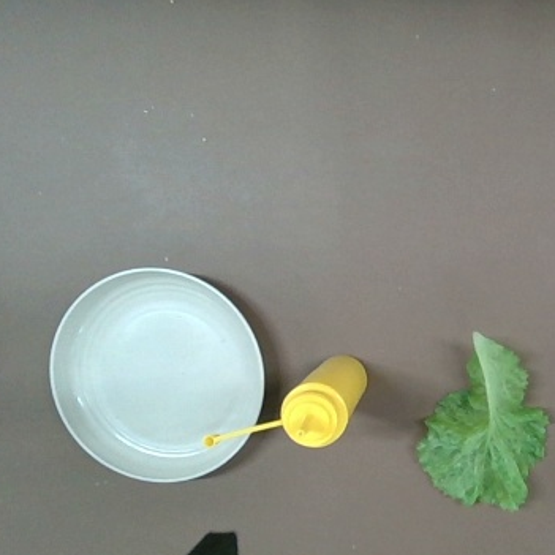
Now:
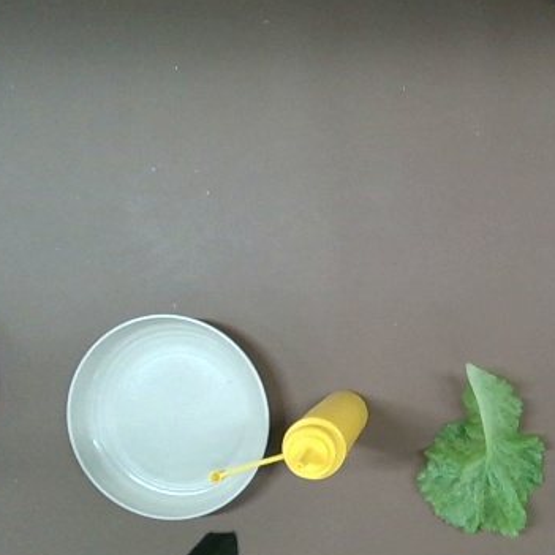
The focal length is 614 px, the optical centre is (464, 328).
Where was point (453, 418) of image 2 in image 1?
[455, 387]
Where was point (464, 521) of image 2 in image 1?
[462, 493]
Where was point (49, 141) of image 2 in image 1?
[32, 75]
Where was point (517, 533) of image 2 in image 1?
[517, 507]
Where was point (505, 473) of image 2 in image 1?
[507, 446]
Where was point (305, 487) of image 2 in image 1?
[304, 455]
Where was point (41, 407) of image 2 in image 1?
[22, 360]
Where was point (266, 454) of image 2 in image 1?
[261, 418]
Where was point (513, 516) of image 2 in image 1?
[513, 490]
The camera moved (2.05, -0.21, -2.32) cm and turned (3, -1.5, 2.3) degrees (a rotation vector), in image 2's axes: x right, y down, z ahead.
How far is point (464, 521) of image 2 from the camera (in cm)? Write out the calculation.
Same point in image 1: (462, 493)
Lens distortion: small
Corrected for the turn = (462, 493) rotated by (-3, 1.5, -2.3) degrees = (486, 528)
Shift in x = 486 − 464 = 22 px
Pixels from centre = 486 − 464 = 22 px
Depth = (focal length × move right − pixels from centre × move ahead) ÷ shift = (614 × 2.05 − 22 × (-2.32)) ÷ 22 = (1258.7 − (-51.04)) ÷ 22 = 1309.74 ÷ 22 = 59.5 cm
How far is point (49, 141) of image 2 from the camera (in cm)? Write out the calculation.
Same point in image 1: (32, 75)
Lens distortion: too large to triangulate
Estimated depth ≈ 59.6 cm
